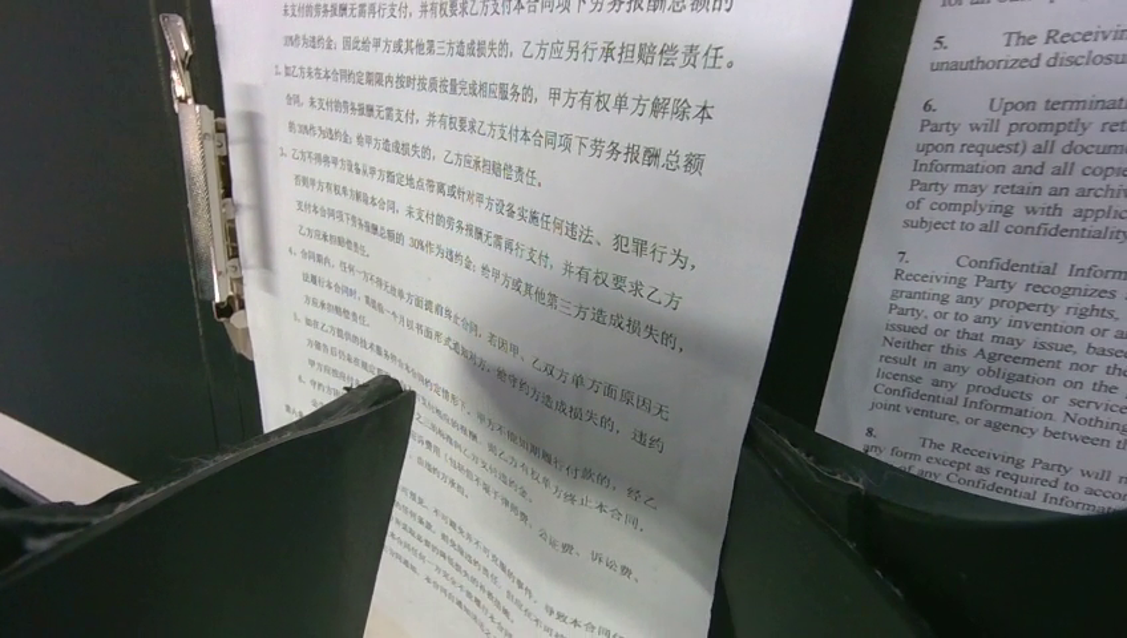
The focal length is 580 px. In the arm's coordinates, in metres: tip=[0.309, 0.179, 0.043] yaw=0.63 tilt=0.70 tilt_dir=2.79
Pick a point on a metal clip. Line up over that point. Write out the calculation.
Metal clip: at (201, 126)
Going straight down, the gripper lands at: (595, 347)
Gap right in the picture ≈ -0.136 m
Gap up in the picture ≈ 0.066 m
Picture right, in the arm's axes = (cos(yaw), sin(yaw)) = (cos(0.63), sin(0.63)) = (0.808, 0.589)
Picture up, in the arm's axes = (-sin(yaw), cos(yaw)) = (-0.589, 0.808)
Move = gap right × picture right + gap up × picture up = -0.136 × (0.808, 0.589) + 0.066 × (-0.589, 0.808) = (-0.149, -0.027) m
Goal = tip + move = (0.309, 0.179) + (-0.149, -0.027) = (0.160, 0.152) m
Distance to move = √((-0.149)² + (-0.027)²) = 0.151 m
Lined up before the move (within 0.02 m)? 0.151 ≥ 0.02, so no
